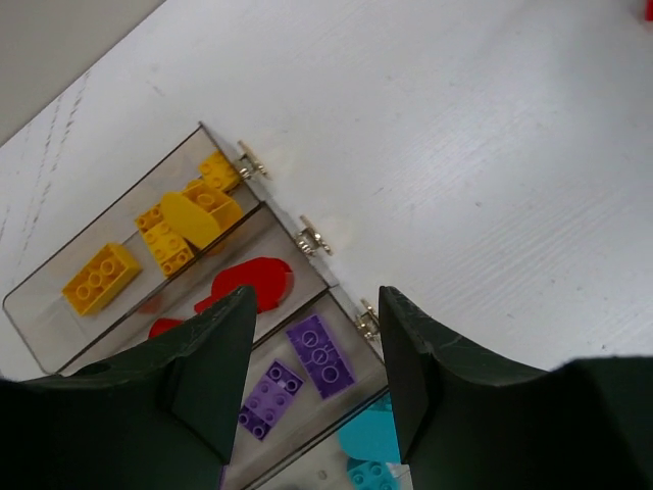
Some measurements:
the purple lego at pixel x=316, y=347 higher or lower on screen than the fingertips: lower
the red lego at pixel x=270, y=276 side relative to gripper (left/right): left
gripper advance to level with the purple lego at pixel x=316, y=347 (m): 0.060
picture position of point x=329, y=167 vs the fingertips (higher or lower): higher
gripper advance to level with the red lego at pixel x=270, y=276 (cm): 10.2
